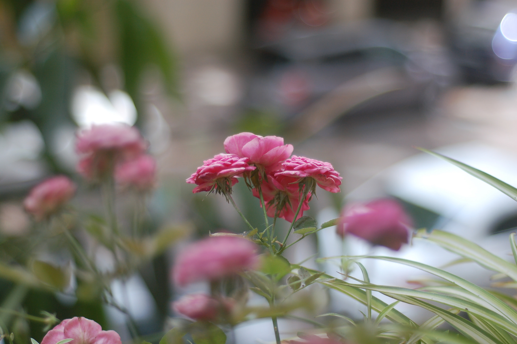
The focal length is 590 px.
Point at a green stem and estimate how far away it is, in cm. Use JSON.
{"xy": [295, 217], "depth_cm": 32.7}
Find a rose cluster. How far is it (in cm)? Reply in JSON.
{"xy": [267, 174], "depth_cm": 34.7}
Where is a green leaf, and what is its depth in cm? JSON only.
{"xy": [275, 266], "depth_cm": 28.3}
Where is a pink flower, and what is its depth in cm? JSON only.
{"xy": [215, 259], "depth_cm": 26.3}
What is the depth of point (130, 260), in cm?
51.2
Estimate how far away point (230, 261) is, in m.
0.26
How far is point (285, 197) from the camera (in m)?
0.35
